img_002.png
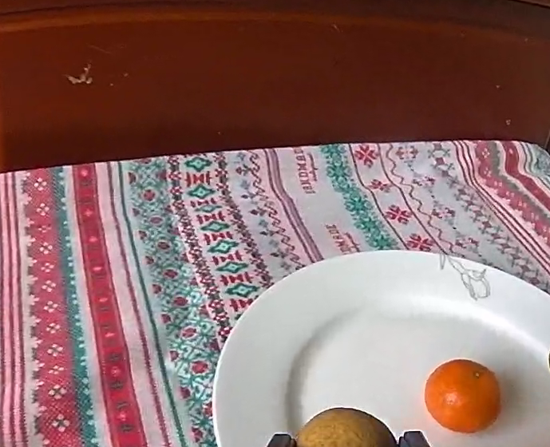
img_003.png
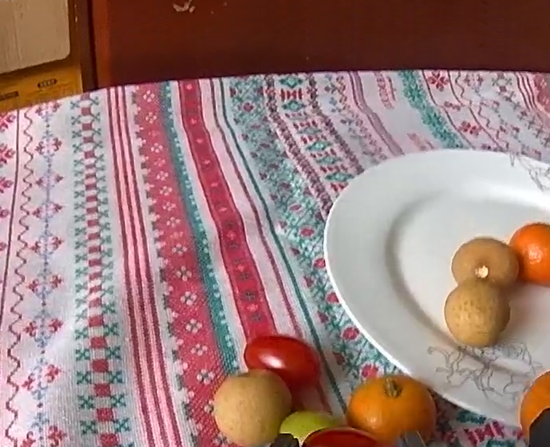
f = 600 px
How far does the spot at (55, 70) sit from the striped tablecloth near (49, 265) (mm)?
301 millimetres
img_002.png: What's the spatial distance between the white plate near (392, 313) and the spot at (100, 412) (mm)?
149 millimetres
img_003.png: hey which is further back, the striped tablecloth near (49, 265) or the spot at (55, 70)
The spot at (55, 70)
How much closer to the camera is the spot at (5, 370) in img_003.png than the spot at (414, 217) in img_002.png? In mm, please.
148 millimetres
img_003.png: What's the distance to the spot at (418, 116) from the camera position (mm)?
405 millimetres
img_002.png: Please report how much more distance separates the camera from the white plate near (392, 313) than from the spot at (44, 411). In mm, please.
67 millimetres
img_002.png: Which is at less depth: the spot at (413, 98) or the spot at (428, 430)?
The spot at (428, 430)
